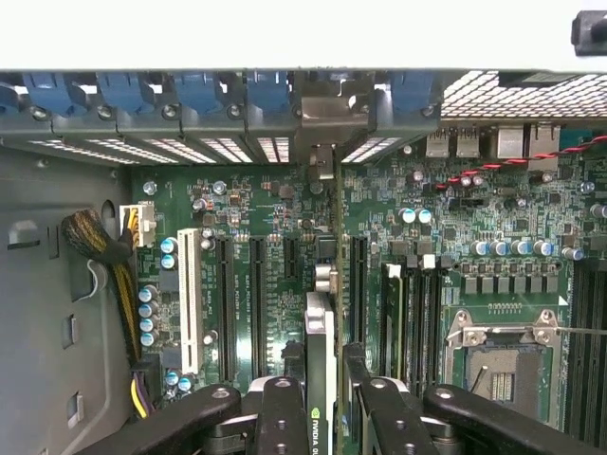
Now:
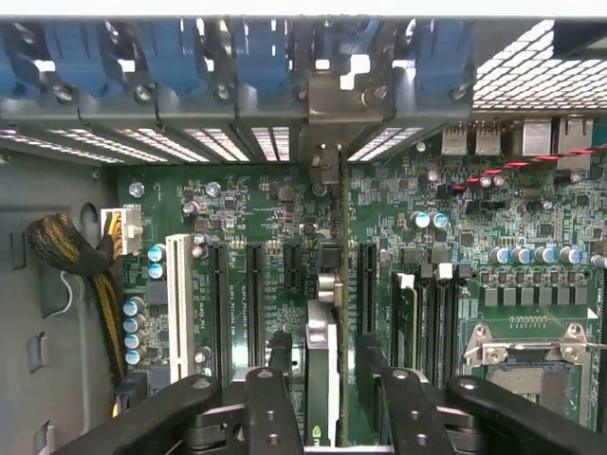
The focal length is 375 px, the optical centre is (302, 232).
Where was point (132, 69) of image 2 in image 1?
[160, 91]
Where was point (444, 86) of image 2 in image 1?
[415, 106]
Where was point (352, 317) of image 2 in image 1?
[345, 303]
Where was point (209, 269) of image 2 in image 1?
[216, 260]
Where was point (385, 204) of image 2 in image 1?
[375, 201]
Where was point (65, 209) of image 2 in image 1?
[90, 206]
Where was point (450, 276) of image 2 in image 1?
[433, 266]
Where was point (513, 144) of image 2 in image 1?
[490, 147]
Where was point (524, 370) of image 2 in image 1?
[501, 351]
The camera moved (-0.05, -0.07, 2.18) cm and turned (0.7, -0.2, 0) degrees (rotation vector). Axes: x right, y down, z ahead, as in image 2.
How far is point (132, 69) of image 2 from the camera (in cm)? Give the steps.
Same point in image 1: (160, 91)
Lens distortion: small
Corrected for the turn = (160, 91) rotated by (-0.7, 0.2, 0) degrees = (162, 96)
Parallax in x = 162 - 132 = 30 px
Pixels from centre = 162 - 302 = -140 px
Depth = (focal length × move right - pixels from centre × move ahead) / parallax = (375 × (-0.05) - (-140) × 2.18) / 30 = (-18.75 - (-305.2)) / 30 = 286.45 / 30 = 9.5 cm
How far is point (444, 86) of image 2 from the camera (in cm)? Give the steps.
Same point in image 1: (415, 106)
Lens distortion: small
Corrected for the turn = (415, 106) rotated by (-0.7, 0.2, 0) degrees = (416, 111)
Parallax in x = 416 - 444 = -28 px
Pixels from centre = 416 - 302 = 114 px
Depth = (focal length × move right - pixels from centre × move ahead) / parallax = (375 × (-0.05) - 114 × 2.18) / (-28) = (-18.75 - 248.52) / (-28) = -267.27 / (-28) = 9.5 cm
